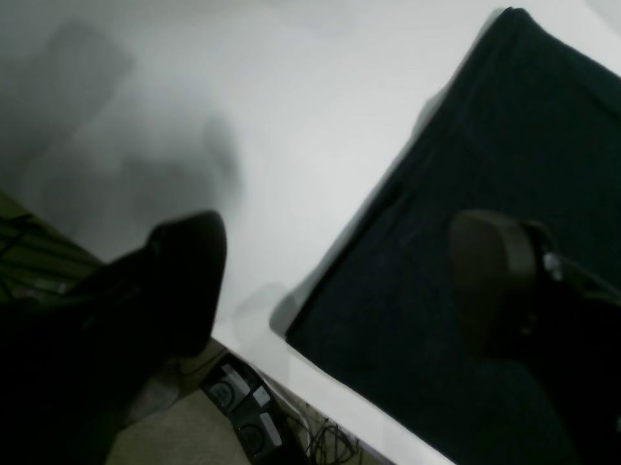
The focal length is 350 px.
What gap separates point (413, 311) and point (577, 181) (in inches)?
6.56

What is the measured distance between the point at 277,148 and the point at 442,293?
154 mm

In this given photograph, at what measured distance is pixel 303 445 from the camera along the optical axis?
32.51 inches

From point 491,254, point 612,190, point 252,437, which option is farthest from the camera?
point 252,437

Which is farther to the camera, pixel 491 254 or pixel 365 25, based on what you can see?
pixel 365 25

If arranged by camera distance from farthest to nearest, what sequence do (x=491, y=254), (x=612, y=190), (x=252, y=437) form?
(x=252, y=437) → (x=612, y=190) → (x=491, y=254)

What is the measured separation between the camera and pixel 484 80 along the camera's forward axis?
0.271 m

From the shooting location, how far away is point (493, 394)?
21.6cm

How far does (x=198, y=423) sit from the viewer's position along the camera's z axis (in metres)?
0.842

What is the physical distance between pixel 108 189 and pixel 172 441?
791 mm

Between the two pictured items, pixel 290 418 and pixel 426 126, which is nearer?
pixel 426 126

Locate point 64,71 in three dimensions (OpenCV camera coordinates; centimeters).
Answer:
(-17.8, -11.8, 27.2)

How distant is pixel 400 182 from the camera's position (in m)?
0.249

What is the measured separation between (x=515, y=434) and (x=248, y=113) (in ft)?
0.934

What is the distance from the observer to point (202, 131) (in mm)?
261

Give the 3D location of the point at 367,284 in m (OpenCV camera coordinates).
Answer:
(0.039, 0.035, 0.235)

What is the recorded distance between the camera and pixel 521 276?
0.067 meters

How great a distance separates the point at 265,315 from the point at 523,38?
1.006 feet

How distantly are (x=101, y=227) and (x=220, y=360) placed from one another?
689mm

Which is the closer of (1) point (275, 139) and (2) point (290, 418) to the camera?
(1) point (275, 139)

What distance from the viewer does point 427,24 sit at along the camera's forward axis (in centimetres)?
28.3

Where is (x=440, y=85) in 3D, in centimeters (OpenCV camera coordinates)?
(10.3, -11.6, 26.8)

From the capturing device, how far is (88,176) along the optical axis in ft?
0.844
